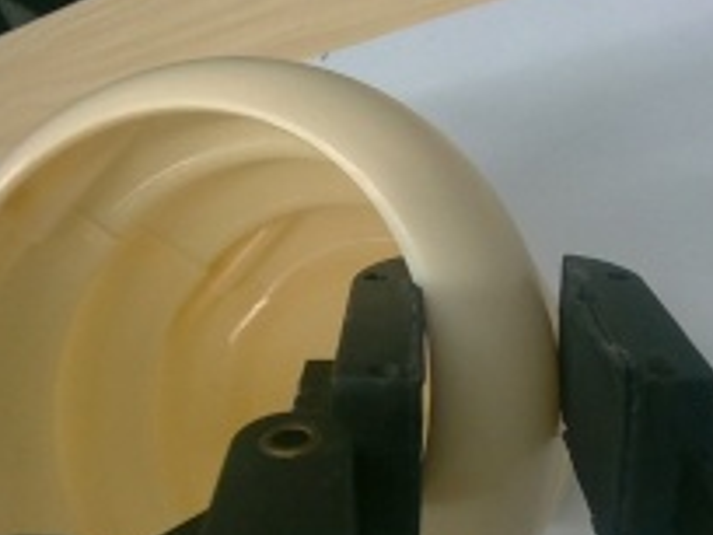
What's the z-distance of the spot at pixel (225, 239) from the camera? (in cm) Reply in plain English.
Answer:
From the viewpoint of this photo, the spot at pixel (225, 239) is 17.4 centimeters away.
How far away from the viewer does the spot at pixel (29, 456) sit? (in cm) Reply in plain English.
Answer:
The spot at pixel (29, 456) sits 17.1 centimeters from the camera.
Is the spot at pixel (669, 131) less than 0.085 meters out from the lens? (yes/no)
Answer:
No
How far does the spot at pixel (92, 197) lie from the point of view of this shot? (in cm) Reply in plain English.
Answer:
Along the camera's viewing axis, the spot at pixel (92, 197) is 15.9 centimeters out.
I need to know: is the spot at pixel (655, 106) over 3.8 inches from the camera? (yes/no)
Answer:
Yes
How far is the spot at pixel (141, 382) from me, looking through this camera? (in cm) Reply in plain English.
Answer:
The range from the camera to the spot at pixel (141, 382) is 17.8 centimeters.
